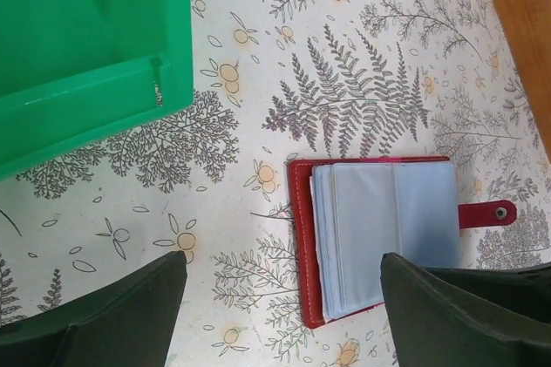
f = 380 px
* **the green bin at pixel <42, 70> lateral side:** left
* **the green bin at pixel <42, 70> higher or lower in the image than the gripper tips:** higher
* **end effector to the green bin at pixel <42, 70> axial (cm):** 6.7
